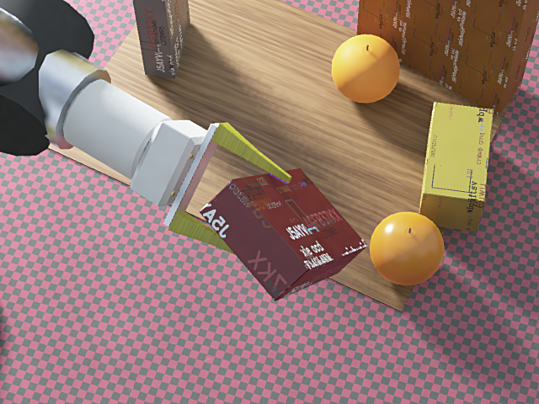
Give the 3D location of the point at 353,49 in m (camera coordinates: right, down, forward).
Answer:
(0.096, -0.175, 1.471)

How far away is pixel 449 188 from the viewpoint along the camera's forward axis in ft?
4.528

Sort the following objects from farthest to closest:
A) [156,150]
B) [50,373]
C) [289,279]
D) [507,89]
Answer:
[507,89] > [50,373] > [156,150] > [289,279]

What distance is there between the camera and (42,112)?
3.415 feet

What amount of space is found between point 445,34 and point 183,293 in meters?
0.415

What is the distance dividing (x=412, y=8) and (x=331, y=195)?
0.756ft

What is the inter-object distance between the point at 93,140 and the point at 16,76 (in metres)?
0.080

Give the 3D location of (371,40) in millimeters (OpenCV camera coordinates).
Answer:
(118, -185, 1476)

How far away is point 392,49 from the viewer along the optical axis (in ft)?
4.866

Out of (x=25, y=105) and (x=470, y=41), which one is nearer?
(x=25, y=105)

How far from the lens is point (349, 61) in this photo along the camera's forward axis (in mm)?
1467

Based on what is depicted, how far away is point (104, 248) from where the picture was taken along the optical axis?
1429 millimetres

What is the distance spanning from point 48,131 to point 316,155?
49.3 cm

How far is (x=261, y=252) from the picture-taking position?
0.940 meters

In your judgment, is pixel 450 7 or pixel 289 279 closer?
pixel 289 279

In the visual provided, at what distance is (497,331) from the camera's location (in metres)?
1.372

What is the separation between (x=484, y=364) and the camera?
135.2cm
